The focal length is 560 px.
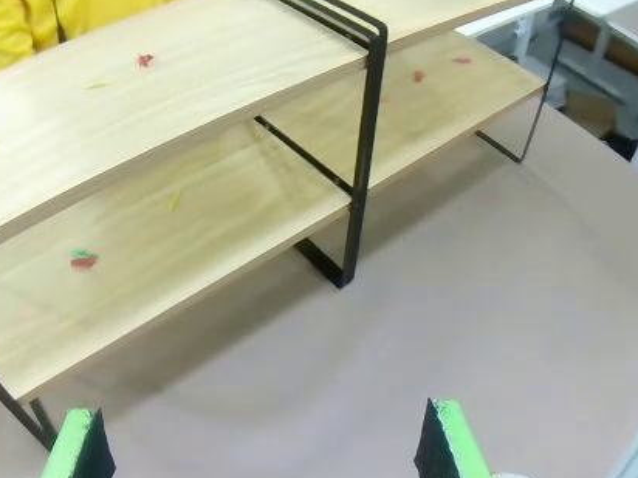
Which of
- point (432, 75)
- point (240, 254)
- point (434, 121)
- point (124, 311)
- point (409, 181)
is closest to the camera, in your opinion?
point (124, 311)

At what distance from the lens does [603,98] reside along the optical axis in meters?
2.161

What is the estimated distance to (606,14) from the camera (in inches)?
62.55

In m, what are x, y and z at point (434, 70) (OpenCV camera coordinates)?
(0.170, -0.244, 0.782)

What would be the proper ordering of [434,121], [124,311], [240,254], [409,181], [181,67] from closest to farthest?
[181,67] < [124,311] < [240,254] < [434,121] < [409,181]

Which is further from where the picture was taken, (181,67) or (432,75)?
(432,75)

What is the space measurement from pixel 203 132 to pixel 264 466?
363 mm

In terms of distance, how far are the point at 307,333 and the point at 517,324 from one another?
0.278 metres

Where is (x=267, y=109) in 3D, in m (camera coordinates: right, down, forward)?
(-0.039, -0.101, 0.428)

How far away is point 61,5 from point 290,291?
18.89 inches

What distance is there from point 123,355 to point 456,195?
534 millimetres

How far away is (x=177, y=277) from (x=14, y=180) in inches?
8.09

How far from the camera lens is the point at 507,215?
827 millimetres

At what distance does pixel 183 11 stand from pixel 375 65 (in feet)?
0.645

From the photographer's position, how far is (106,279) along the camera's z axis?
0.518m

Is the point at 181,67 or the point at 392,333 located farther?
the point at 392,333

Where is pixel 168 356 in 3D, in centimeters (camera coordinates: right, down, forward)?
(-17.9, 14.0, 64.4)

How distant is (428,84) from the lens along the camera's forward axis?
0.758 meters

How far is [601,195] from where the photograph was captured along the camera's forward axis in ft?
2.867

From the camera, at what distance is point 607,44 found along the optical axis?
2.236 m

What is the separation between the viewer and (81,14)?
0.646 m

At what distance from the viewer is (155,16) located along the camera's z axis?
1.664 feet

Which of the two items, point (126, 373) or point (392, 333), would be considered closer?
point (126, 373)
